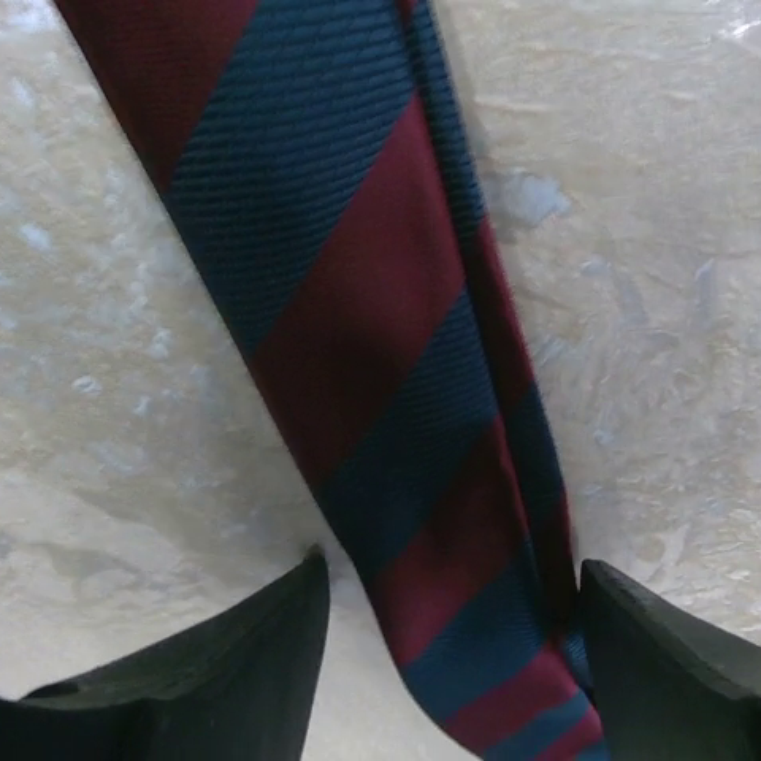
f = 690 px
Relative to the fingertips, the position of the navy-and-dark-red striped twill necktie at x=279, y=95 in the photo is higher.
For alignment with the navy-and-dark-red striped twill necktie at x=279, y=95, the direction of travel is left.
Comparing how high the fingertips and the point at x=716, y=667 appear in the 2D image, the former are higher.
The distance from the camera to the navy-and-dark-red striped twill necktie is 3.4 inches.
